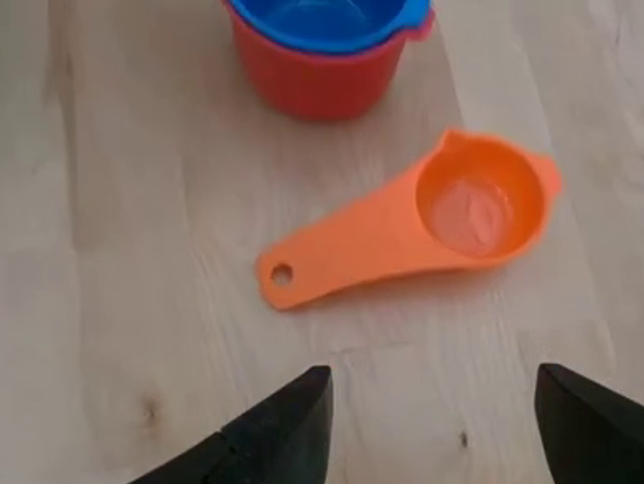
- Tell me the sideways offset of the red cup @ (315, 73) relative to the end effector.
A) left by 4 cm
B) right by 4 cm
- A) left by 4 cm
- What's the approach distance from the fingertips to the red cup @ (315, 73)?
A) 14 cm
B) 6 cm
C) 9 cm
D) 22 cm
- A) 14 cm
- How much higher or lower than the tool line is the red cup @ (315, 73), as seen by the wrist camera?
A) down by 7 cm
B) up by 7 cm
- B) up by 7 cm
